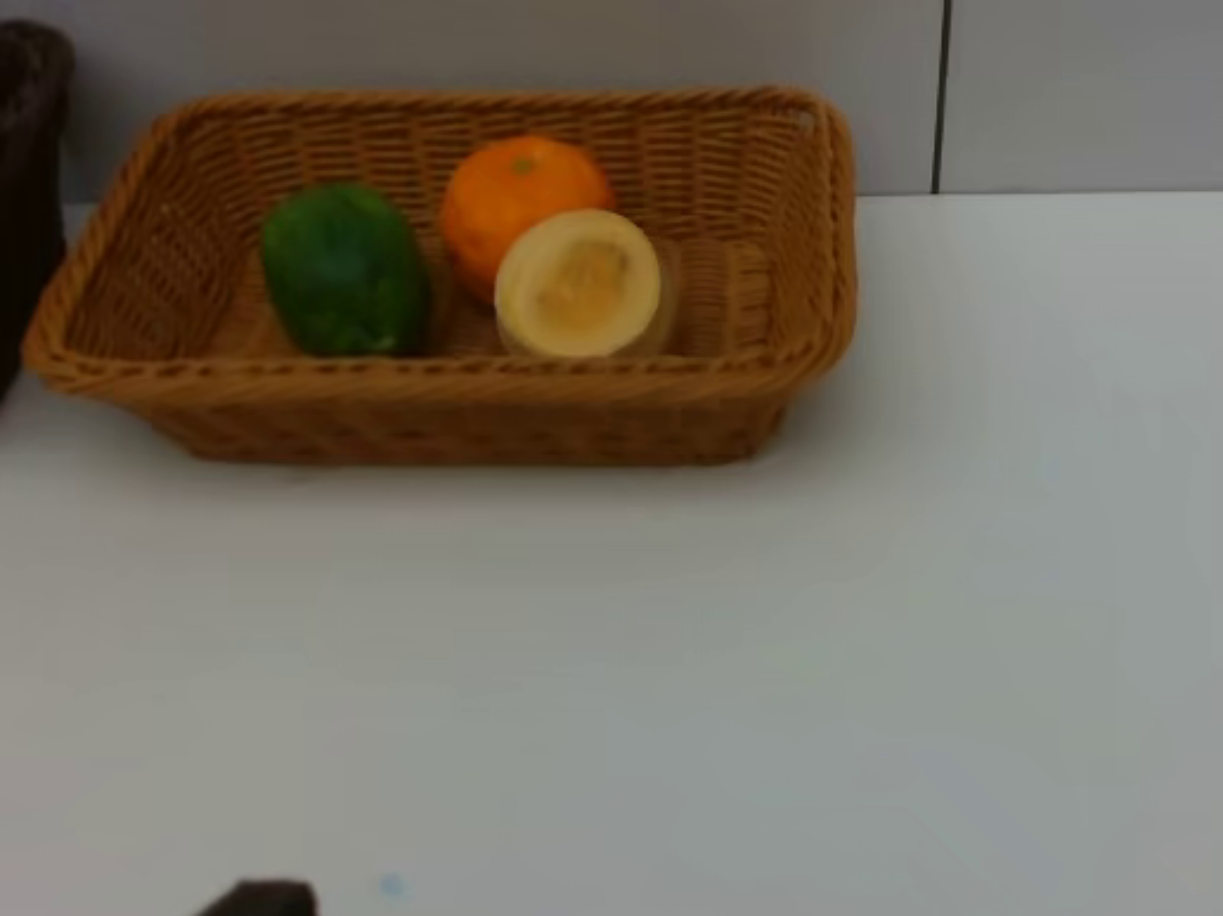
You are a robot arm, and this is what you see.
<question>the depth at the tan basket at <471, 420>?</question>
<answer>50.1 cm</answer>
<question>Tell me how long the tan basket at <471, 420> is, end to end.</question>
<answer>28.5 cm</answer>
